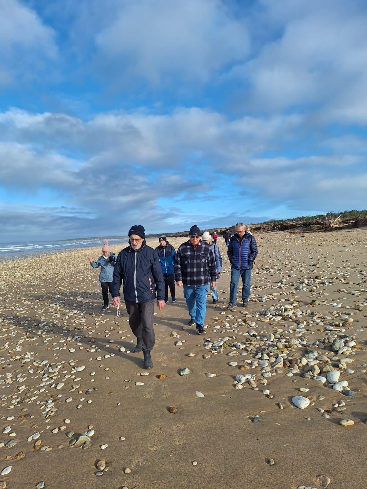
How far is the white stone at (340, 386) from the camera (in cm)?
408.6
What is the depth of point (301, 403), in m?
3.83
